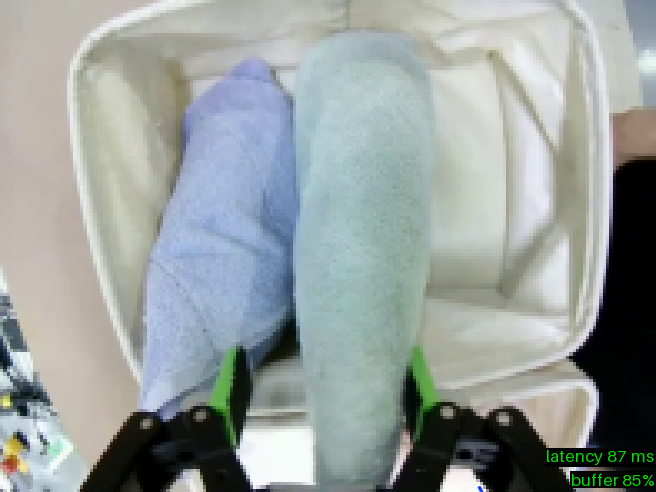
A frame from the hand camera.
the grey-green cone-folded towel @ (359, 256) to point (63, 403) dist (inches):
18.3
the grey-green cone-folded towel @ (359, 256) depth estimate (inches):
4.9
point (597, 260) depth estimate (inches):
7.4
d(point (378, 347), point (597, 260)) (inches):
6.6
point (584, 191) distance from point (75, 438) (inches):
24.2
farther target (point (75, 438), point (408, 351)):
point (75, 438)
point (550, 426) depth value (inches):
9.3
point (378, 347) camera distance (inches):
4.6
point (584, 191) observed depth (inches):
7.7
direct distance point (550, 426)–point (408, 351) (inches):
8.4
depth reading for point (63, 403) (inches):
14.3
